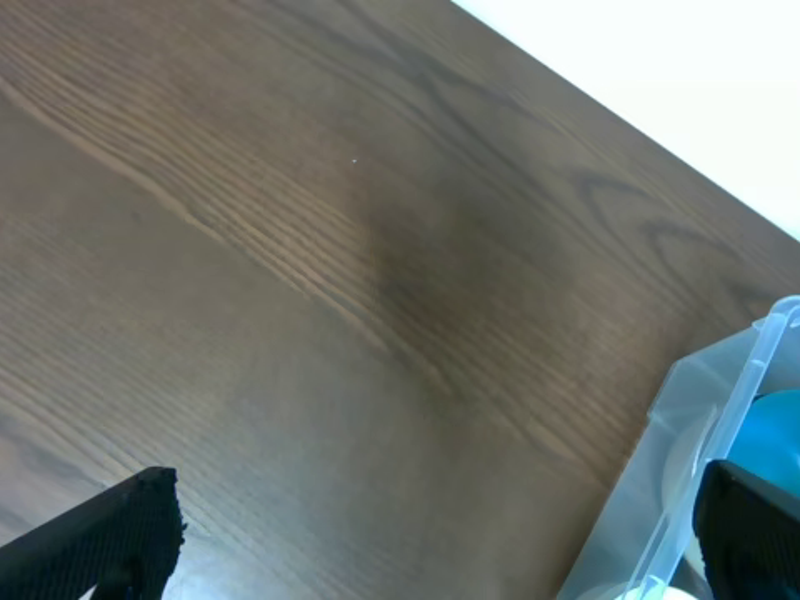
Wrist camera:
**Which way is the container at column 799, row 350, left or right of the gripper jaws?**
Right

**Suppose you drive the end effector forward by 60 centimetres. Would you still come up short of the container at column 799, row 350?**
No

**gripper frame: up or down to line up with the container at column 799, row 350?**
Down

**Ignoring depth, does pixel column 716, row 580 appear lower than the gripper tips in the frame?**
Yes

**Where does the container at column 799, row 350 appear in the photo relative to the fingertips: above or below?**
Above

